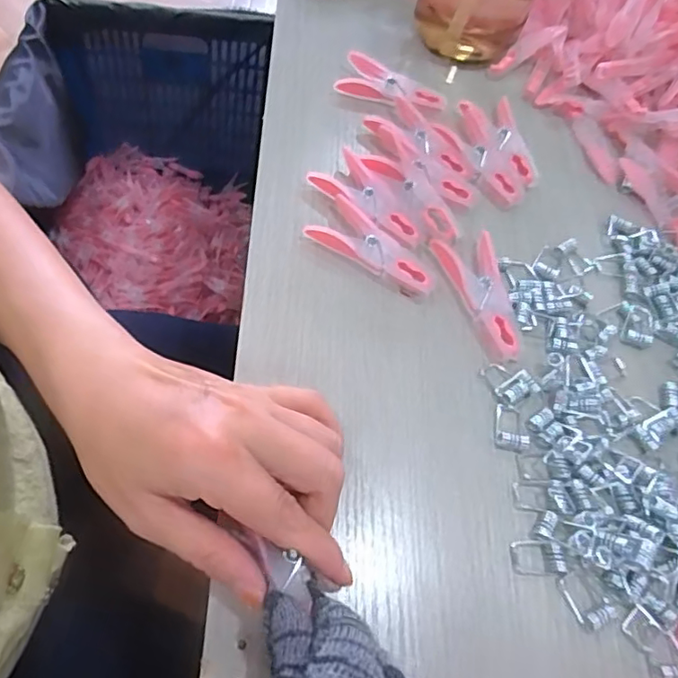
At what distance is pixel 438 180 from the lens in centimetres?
37.0

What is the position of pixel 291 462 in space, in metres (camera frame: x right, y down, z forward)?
(-0.021, 0.050, 0.241)

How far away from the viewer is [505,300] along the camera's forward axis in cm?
34.0

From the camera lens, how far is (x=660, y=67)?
17.31 inches

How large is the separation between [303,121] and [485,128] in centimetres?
12.4

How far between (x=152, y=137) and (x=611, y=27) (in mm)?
1010

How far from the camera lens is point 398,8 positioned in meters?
0.473

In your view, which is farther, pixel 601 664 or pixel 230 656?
pixel 601 664

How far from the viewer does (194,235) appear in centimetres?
104.8

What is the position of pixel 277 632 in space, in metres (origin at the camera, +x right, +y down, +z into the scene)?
(-0.024, 0.106, 0.220)

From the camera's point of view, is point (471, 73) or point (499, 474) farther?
point (471, 73)

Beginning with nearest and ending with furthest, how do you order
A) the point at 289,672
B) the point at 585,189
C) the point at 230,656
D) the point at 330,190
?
the point at 289,672, the point at 230,656, the point at 330,190, the point at 585,189

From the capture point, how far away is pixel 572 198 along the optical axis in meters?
0.394

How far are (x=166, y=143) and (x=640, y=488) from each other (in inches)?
46.33

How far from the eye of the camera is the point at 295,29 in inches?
17.48

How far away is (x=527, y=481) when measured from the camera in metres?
0.302

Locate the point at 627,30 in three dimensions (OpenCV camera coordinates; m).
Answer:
(0.208, -0.226, 0.434)

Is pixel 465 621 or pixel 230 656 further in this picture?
pixel 465 621

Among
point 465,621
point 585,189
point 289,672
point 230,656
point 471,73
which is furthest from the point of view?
point 471,73

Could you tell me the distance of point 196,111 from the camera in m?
1.153

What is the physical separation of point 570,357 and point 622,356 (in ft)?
0.106

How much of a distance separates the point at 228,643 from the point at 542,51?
444mm

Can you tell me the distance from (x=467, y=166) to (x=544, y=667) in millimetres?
273
